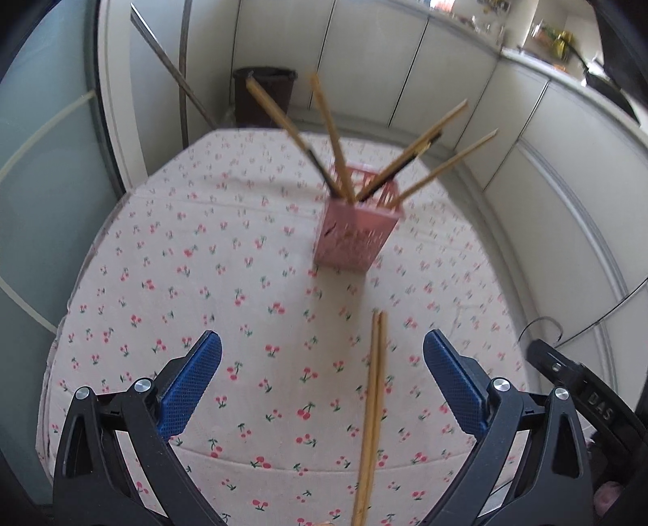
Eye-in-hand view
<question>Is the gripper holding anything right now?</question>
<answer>No, there is nothing between its blue-padded fingers.</answer>
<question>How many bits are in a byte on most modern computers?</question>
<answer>Eight bits</answer>
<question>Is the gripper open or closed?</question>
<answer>The gripper is open, with its two fingers spread apart.</answer>
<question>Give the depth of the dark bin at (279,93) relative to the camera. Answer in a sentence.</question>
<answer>The camera is 751 mm from the dark bin at (279,93).</answer>
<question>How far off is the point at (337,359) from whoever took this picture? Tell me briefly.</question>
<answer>236 mm.</answer>
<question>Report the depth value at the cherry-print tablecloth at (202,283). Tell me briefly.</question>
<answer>Depth: 251 mm.</answer>
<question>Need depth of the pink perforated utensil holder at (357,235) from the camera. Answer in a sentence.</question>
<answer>Its depth is about 252 mm.</answer>
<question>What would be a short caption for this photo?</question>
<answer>Chopsticks and a pink holder on a table</answer>
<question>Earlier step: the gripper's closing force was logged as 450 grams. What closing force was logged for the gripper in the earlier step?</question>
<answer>450 grams</answer>
